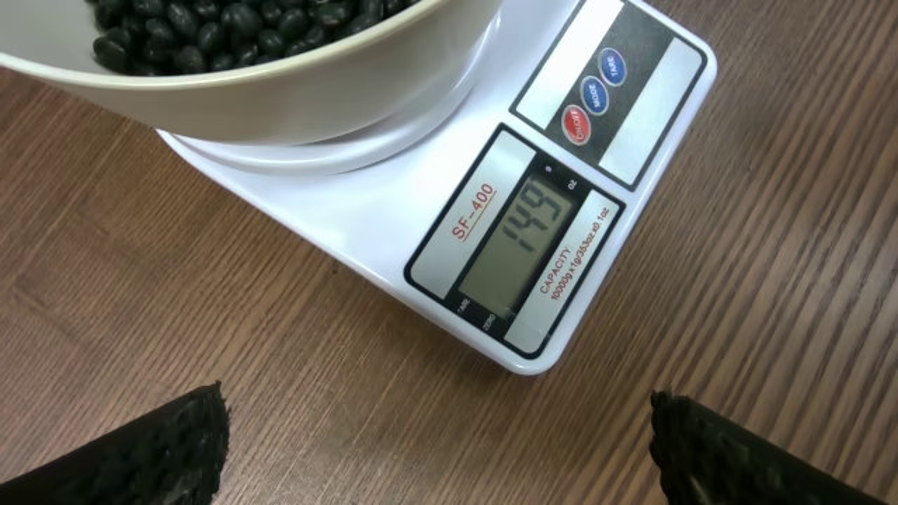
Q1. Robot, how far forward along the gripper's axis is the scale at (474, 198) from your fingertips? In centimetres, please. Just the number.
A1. 8.4

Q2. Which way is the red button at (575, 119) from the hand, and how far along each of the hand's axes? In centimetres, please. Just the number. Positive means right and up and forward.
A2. [+4.8, +4.2, +10.5]

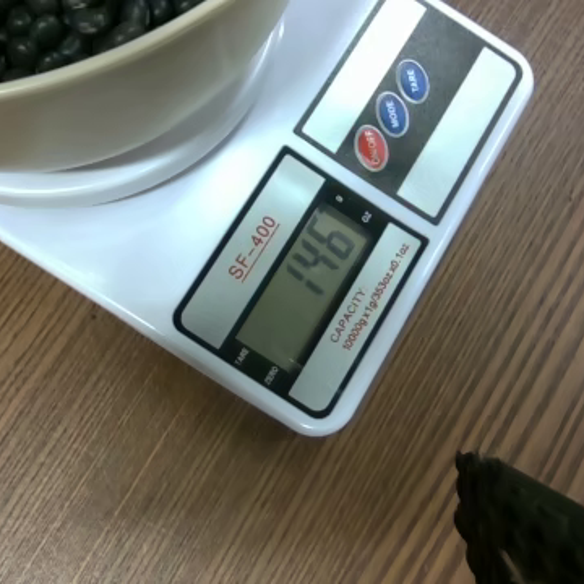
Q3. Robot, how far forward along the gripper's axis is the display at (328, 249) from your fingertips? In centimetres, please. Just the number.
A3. 8.4

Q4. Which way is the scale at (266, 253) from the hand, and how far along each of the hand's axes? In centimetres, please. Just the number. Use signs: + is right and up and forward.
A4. [+1.4, +1.1, +8.1]

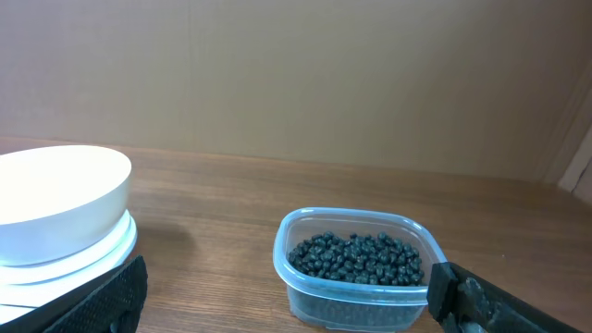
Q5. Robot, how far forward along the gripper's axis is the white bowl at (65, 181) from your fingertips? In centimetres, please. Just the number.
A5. 26.0

